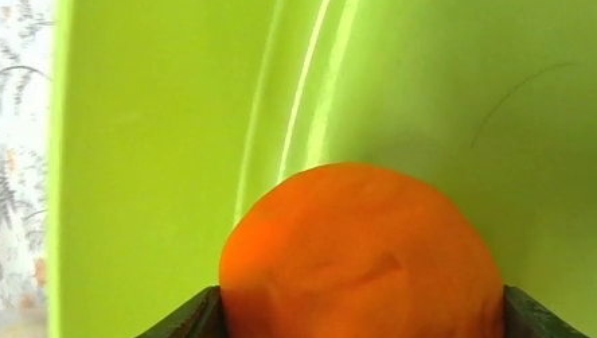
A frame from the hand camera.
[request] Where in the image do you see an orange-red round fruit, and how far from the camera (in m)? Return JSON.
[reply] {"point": [362, 325], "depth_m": 0.116}
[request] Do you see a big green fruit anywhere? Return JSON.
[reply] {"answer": false}
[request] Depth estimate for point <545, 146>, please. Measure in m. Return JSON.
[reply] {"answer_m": 0.153}
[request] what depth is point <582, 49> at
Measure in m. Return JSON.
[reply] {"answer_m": 0.144}
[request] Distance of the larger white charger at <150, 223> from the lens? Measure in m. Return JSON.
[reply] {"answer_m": null}
